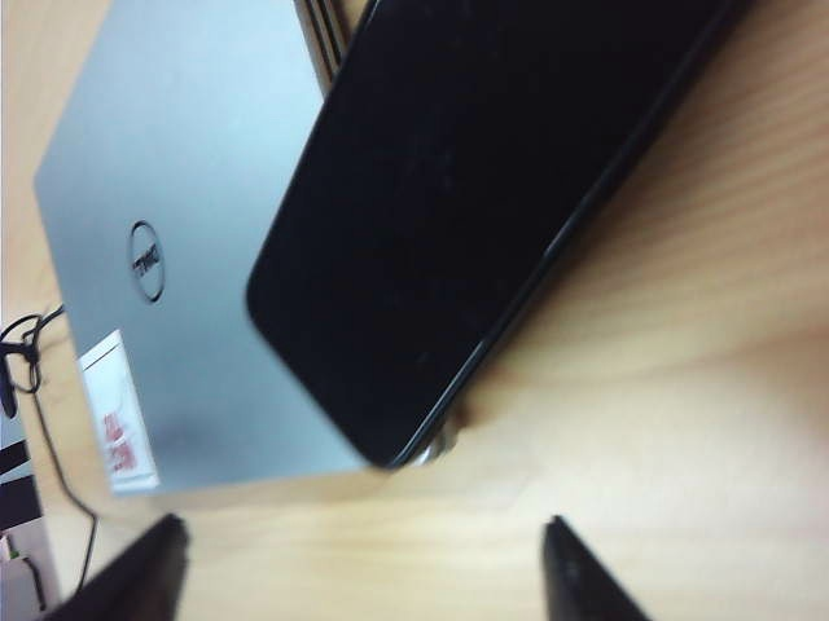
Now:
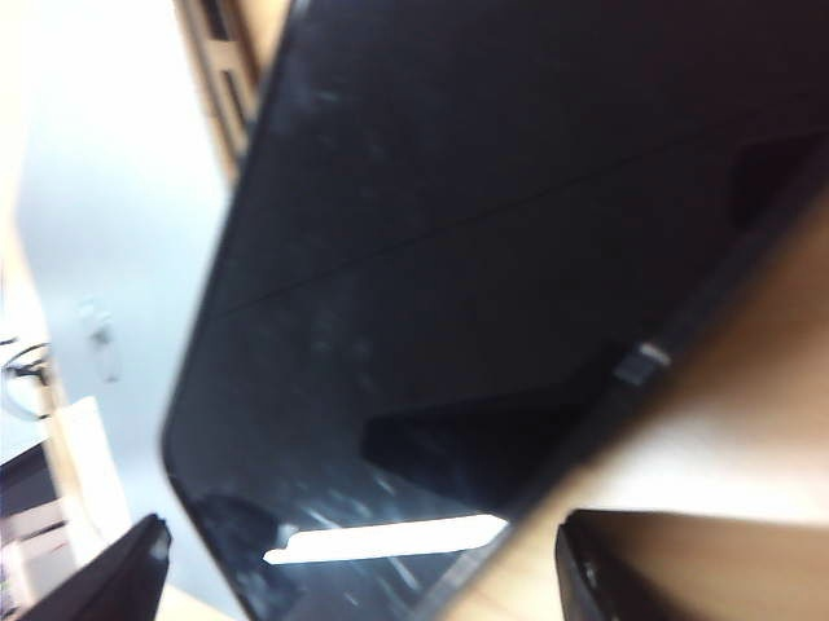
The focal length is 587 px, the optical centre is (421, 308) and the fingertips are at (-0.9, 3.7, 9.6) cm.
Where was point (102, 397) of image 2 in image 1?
[136, 324]
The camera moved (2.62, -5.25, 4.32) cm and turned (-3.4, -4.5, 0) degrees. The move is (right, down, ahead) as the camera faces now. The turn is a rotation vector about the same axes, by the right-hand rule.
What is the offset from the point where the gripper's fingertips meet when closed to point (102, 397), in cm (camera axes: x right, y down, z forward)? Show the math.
In image 1: (136, 324)
Lens distortion: small
Corrected for the turn = (136, 324) rotated by (3.4, 4.5, 0) degrees = (191, 289)
Parallax in y = 289 - 397 = -108 px
Pixels from centre = 289 - 308 = -19 px
Depth = (focal length * move down - pixels from centre * move ahead) / parallax = (587 * (-5.25) - (-19) * 4.32) / (-108) = (-3081.75 - (-82.08)) / (-108) = -2999.67 / (-108) = 27.8 cm
Right of the camera = (x - centre x) * depth / focal length = (102 - 421) * 27.8 / 587 = -15.1 cm
Down from the camera = (y - centre y) * depth / focal length = (397 - 308) * 27.8 / 587 = 4.2 cm
From the fingertips = (right, down, depth) - fingertips = (-15.1, 4.2, 27.8) - (-0.9, 3.7, 9.6) = (-14.2, 0.5, 18.2) cm
Between the fingers? no
